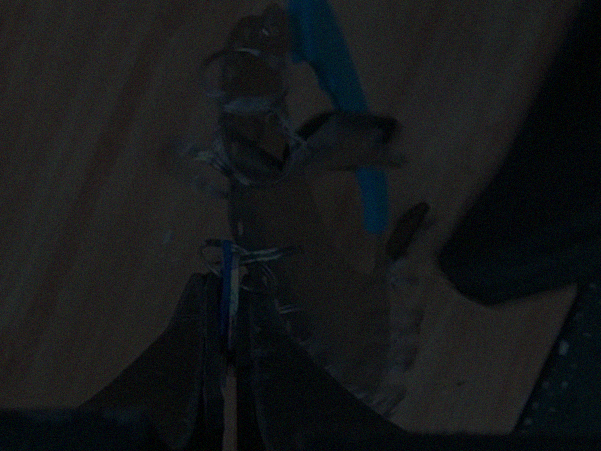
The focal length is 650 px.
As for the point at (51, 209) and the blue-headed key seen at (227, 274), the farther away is the point at (51, 209).
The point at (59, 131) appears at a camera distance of 0.38 metres.
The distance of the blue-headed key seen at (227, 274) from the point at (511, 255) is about 0.06 metres.
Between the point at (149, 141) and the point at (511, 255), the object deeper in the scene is the point at (149, 141).
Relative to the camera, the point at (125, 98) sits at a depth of 0.37 metres.
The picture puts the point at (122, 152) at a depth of 0.37 metres.
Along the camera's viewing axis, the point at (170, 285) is 0.37 metres out.
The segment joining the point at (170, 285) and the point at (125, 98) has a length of 0.11 metres.
